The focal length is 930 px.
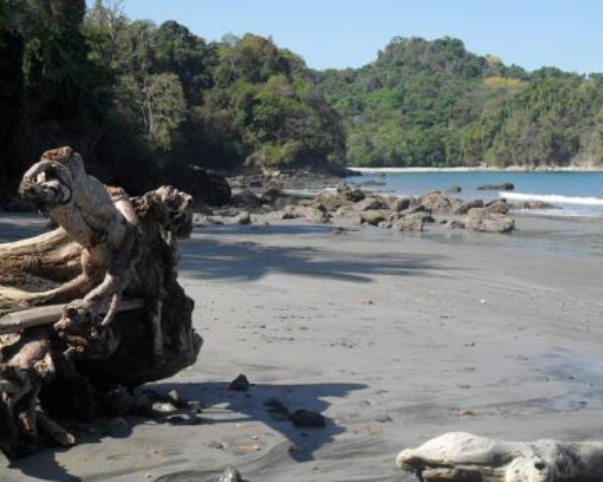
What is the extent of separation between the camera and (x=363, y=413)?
6575 millimetres

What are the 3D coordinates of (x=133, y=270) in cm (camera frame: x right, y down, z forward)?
(-106, 19, 594)

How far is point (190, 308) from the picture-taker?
634 centimetres

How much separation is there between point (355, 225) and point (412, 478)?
23197 millimetres

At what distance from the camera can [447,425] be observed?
6362 mm

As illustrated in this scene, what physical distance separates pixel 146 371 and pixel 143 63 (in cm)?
6792

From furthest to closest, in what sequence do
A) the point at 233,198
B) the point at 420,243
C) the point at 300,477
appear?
the point at 233,198 → the point at 420,243 → the point at 300,477

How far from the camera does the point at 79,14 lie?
46.6 meters

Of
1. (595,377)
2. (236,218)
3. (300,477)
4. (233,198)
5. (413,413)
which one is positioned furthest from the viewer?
(233,198)

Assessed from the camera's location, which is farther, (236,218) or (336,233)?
(236,218)

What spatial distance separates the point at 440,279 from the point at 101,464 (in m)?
10.1

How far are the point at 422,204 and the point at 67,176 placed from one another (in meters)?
31.6

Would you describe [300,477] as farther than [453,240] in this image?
No

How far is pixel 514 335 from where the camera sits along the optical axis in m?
9.97

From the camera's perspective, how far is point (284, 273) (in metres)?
14.4

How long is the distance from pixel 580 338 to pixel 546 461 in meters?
5.86

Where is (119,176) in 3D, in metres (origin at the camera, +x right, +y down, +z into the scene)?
(-6.96, -2.47, 36.23)

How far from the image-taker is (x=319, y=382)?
291 inches

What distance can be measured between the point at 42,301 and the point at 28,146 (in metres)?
25.2

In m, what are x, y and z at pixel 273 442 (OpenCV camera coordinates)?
(-0.17, 1.26, 5.81)

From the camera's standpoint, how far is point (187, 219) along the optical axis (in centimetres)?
620

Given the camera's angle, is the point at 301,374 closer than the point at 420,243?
Yes

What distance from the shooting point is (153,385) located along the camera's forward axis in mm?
7015
